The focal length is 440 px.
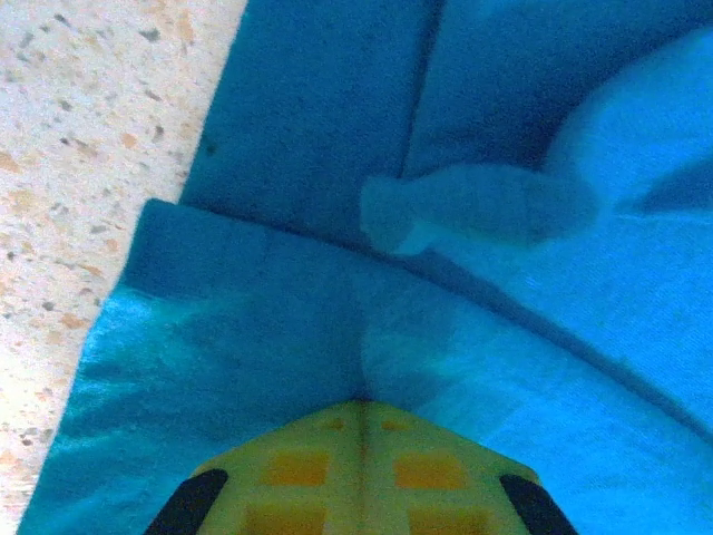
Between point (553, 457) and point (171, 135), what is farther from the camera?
point (553, 457)

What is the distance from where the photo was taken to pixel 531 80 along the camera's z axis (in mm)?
78

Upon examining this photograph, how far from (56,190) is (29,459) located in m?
0.06

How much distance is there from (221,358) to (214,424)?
0.02m

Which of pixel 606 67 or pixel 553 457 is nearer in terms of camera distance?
pixel 606 67

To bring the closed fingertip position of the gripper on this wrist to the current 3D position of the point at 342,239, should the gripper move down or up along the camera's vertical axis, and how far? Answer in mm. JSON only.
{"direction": "up", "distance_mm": 39}

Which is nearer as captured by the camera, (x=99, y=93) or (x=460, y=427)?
(x=99, y=93)

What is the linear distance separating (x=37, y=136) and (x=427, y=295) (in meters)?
0.07

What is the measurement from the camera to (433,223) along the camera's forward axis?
0.08 meters

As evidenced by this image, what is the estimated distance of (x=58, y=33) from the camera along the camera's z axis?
6.8cm

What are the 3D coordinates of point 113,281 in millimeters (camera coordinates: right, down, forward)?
(-45, 3, 80)

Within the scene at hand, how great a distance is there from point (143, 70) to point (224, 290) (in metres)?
0.04

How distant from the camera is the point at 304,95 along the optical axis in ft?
0.24

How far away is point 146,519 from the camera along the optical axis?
9.7 centimetres

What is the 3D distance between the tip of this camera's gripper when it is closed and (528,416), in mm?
36

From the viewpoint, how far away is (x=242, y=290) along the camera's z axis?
81mm

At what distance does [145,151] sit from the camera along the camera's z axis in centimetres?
7.4

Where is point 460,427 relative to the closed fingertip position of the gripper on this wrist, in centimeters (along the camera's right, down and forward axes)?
(2.2, 0.1, 0.1)

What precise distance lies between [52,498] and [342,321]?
0.244ft

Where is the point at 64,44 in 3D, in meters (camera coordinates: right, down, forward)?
(-0.047, -0.035, 0.068)

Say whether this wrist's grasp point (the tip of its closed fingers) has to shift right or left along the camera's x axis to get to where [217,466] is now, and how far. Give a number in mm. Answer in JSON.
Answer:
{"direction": "left", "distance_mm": 22}

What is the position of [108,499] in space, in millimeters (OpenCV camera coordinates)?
(-54, 51, 94)

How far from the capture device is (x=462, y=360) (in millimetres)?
87

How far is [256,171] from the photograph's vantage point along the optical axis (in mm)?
78

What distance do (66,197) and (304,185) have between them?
0.04 metres
